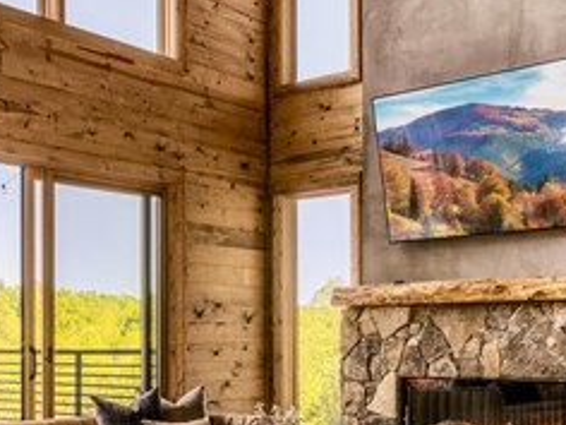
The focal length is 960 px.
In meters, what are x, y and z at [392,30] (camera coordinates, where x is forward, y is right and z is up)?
(6.89, 0.75, 1.24)

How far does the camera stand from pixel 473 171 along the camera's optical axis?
20.5 feet

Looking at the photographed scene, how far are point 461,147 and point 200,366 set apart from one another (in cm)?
258

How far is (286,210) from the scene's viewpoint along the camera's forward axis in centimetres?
802

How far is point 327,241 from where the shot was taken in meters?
7.79

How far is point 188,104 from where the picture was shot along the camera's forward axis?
7468 millimetres

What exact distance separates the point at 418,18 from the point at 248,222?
215cm

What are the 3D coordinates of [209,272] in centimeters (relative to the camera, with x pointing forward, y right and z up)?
(751, -58, -48)

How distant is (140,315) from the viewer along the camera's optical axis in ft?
23.4

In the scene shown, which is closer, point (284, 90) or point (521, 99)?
point (521, 99)

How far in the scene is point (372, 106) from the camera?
677 centimetres

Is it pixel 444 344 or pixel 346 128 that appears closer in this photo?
pixel 444 344

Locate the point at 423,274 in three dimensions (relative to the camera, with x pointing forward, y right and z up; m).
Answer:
(6.56, 0.95, -0.43)

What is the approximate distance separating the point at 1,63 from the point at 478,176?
312 cm

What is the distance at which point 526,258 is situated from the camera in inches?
241

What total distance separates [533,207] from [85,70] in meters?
3.14

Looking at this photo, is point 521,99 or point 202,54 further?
point 202,54

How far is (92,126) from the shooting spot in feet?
22.0

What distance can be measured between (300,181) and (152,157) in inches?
52.5

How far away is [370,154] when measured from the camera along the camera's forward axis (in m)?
6.89

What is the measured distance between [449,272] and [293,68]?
8.35 ft
